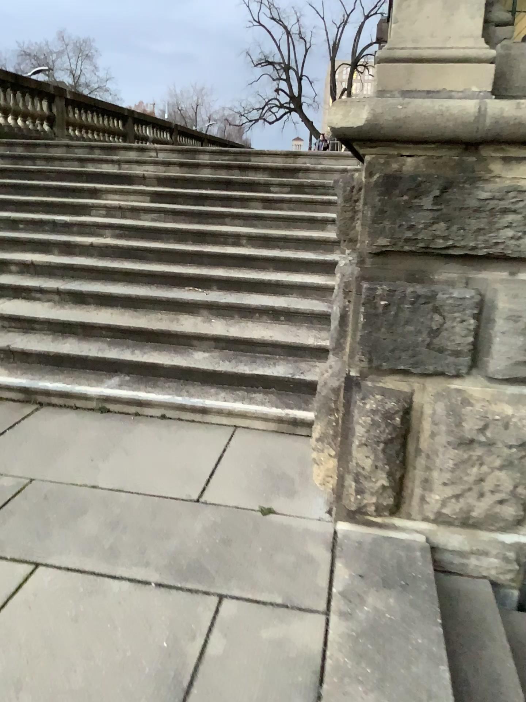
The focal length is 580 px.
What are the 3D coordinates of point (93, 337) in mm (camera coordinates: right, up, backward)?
(-1255, 45, -4324)

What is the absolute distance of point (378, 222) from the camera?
87.8 inches

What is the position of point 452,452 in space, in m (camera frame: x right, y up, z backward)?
(0.78, -0.45, -2.39)

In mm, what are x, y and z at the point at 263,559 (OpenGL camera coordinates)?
(5, -887, -2387)

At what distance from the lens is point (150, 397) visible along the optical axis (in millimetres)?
3799

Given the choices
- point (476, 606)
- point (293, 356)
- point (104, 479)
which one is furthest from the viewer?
point (293, 356)

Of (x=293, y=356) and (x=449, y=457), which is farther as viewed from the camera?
(x=293, y=356)

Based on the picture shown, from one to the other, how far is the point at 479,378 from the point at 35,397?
9.28 ft

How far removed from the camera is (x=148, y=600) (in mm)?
2117

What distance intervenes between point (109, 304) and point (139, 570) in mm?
2699

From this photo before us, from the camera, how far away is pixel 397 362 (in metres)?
2.33

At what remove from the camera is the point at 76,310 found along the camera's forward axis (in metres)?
4.50

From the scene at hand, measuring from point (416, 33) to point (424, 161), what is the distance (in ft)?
1.51

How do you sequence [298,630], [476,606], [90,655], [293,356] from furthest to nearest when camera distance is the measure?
[293,356]
[476,606]
[298,630]
[90,655]

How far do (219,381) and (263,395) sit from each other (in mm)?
351

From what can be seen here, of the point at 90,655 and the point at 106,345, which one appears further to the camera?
the point at 106,345

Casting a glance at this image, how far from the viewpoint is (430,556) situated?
254 cm

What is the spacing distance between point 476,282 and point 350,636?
1.37m

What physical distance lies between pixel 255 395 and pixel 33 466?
1.43 m

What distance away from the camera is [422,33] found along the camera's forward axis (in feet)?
6.95

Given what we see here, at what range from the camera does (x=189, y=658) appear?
189 centimetres

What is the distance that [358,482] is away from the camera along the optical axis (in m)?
2.50

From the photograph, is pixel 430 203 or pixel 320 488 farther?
pixel 320 488
